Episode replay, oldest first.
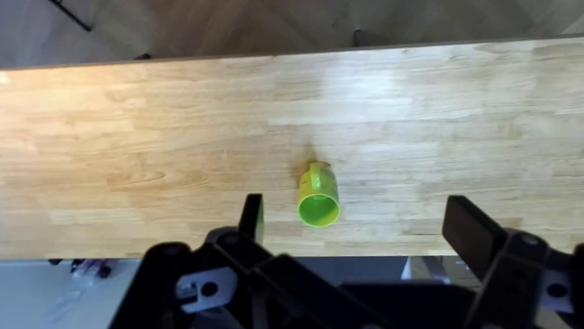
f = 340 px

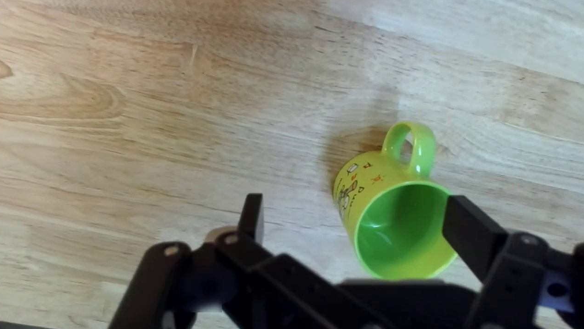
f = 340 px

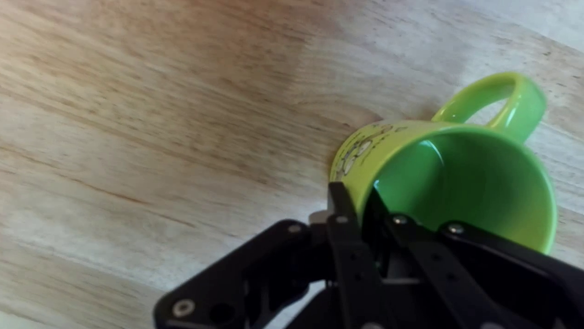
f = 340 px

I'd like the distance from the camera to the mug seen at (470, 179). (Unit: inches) ~7.8 inches
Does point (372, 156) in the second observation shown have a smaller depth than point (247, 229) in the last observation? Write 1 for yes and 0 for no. 0
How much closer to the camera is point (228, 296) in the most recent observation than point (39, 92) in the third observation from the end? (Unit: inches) 22.9 inches
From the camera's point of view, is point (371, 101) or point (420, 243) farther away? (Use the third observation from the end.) point (420, 243)
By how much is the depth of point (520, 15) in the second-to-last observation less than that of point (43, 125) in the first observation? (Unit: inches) 16.1 inches
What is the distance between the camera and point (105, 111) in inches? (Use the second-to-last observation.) ~12.0 inches
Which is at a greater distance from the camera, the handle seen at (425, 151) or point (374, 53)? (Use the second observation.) point (374, 53)
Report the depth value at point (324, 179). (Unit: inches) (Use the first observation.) ~26.9 inches
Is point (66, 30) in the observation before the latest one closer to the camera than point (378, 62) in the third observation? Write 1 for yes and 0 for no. 0
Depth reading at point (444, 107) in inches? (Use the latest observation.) ~8.7 inches
